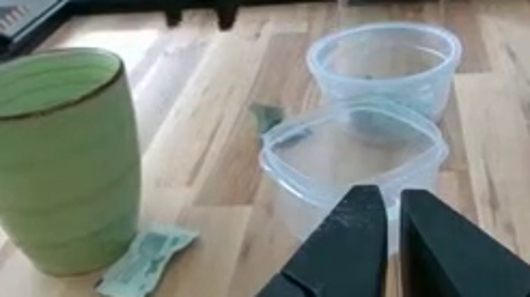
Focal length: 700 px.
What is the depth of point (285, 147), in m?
0.400
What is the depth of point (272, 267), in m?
0.381
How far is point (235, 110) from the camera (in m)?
0.557
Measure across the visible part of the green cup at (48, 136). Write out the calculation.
Real size ≈ 12.6 cm
Edge pixels: (28, 56), (82, 271)
Size in the image = √((82 - 28)² + (271 - 56)²) = 222 px
